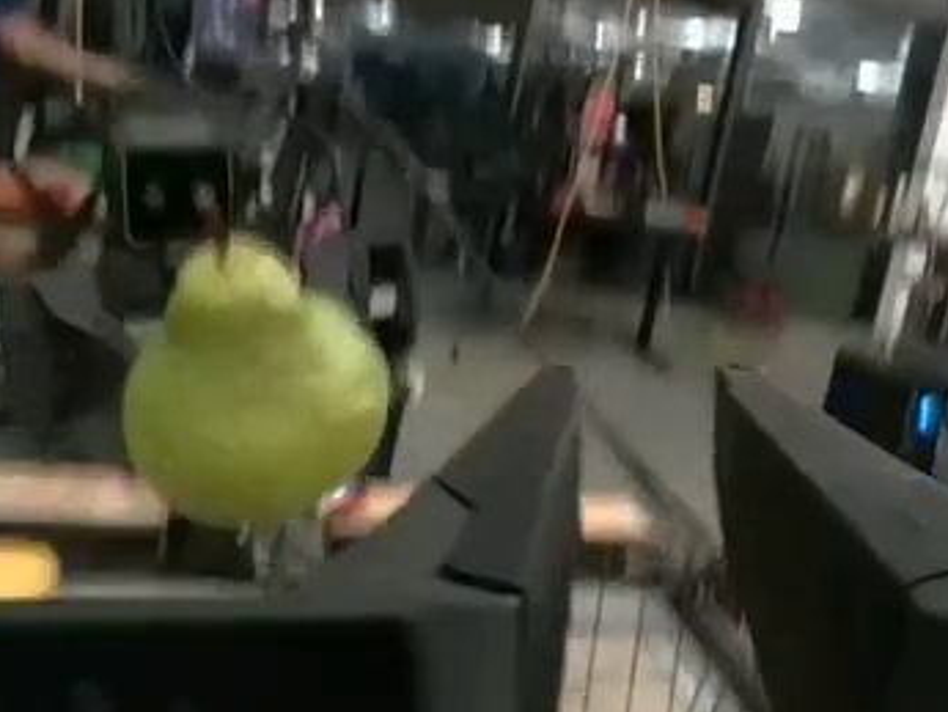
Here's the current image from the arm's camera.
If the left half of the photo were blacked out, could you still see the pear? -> no
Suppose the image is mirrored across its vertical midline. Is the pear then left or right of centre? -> right
